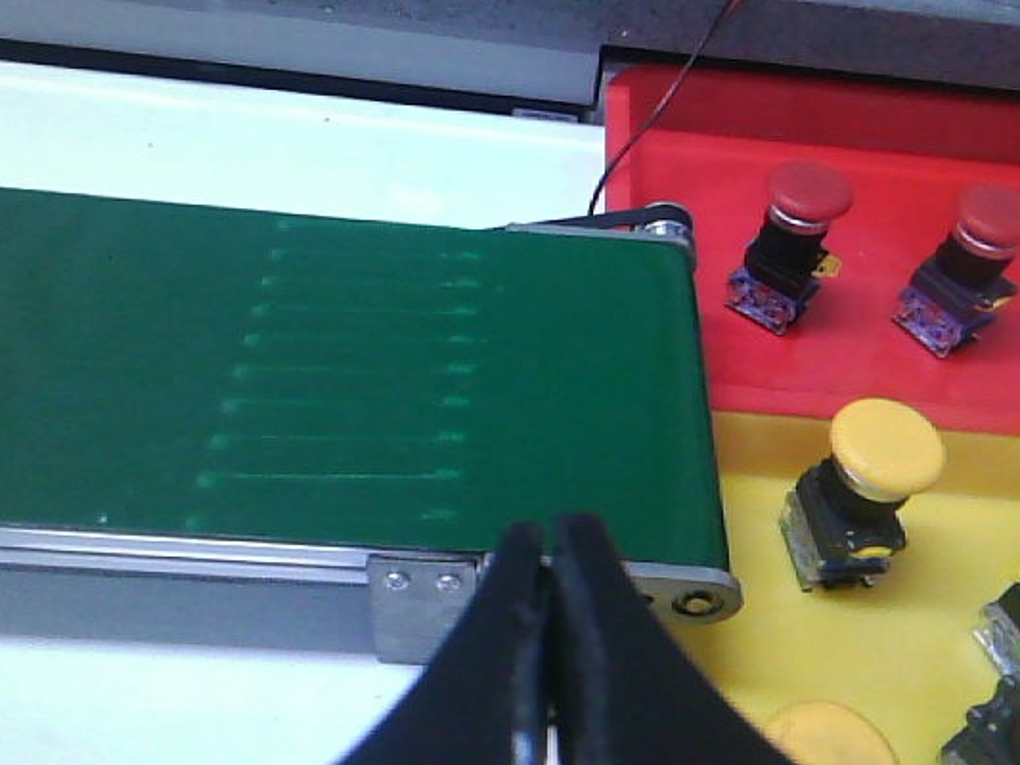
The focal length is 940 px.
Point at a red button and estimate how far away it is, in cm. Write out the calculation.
Position in the image: (810, 194)
Endpoints: (770, 192), (850, 192)
Apparent size = 850 − 770 = 80 px
Physical size ≈ 3.4 cm
Distance = focal length × physical size / apparent size = 940 × 3.4 / 80 = 40.0 cm
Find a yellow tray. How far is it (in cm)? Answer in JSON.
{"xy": [890, 653], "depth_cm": 34.6}
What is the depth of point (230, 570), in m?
0.287
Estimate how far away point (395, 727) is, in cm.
7.1
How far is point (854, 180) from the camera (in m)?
0.541
